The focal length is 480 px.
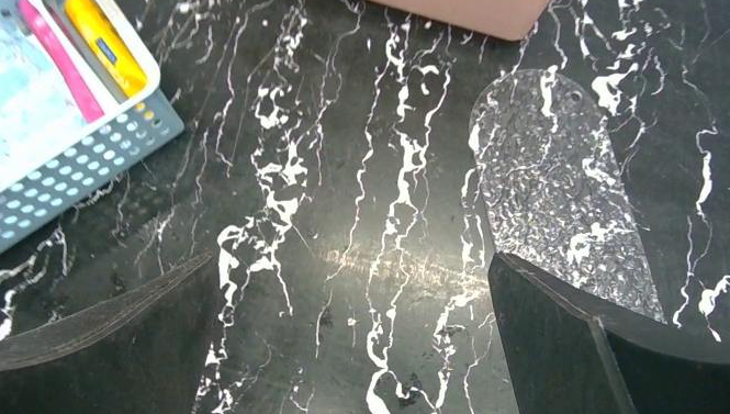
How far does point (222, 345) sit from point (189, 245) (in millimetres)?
87

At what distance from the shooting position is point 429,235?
396 mm

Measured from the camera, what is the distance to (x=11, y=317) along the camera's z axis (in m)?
0.385

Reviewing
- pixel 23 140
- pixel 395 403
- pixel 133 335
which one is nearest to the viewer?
pixel 133 335

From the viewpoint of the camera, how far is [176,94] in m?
0.433

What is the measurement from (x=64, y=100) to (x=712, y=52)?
59.7 centimetres

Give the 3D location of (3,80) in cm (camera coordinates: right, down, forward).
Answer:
(-33.7, -11.8, 43.6)

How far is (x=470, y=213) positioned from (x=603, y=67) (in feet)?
0.620

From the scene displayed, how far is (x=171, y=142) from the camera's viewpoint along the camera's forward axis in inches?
16.61

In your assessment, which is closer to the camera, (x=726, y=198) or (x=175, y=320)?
(x=175, y=320)

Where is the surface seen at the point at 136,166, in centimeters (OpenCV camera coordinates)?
(-20.2, -3.6, 41.7)

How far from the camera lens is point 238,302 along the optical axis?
0.384 meters

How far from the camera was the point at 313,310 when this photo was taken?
38.2cm

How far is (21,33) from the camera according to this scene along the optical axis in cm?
44.9

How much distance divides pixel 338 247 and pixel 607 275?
0.219 m

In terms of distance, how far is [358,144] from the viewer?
0.418 metres

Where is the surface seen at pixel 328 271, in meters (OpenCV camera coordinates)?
(-0.030, 0.053, 0.390)

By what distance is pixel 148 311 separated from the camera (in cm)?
9.7

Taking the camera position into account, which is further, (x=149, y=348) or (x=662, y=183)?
(x=662, y=183)

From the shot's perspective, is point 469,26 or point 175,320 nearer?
point 175,320

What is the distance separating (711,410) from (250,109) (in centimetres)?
41.3

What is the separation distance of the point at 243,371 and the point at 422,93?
0.916 feet

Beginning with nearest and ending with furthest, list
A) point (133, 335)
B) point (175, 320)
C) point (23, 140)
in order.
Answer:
point (133, 335) → point (175, 320) → point (23, 140)
